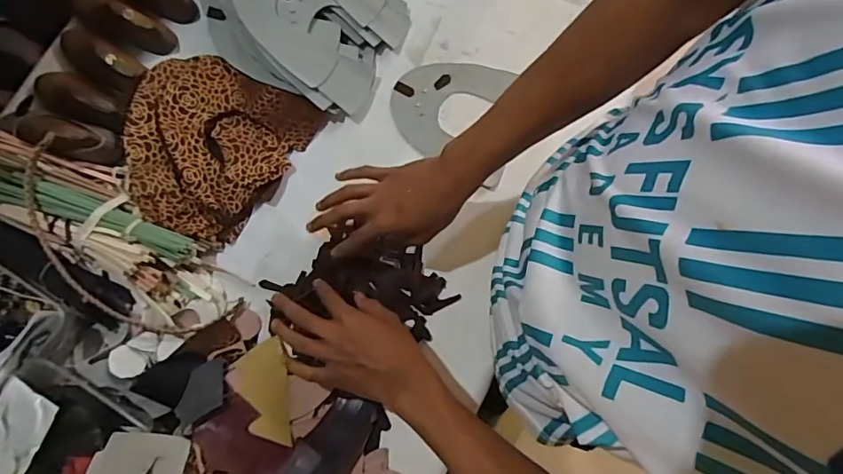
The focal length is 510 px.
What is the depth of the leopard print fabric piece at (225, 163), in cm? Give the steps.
Endpoints: (126, 111), (279, 184)
Real size ≈ 20.3 cm
Size in the image = sqrt((279 - 126)^2 + (184 - 111)^2) = 170 px
Distance from the camera = focal length * real size / size in the image = 510 * 20.3 / 170 = 60.9 cm
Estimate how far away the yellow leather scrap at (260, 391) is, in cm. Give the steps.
Endpoints: (272, 336), (284, 446)
Real size ≈ 11.9 cm
Size in the image = sqrt((284 - 272)^2 + (446 - 336)^2) = 111 px
Distance from the camera = focal length * real size / size in the image = 510 * 11.9 / 111 = 54.7 cm
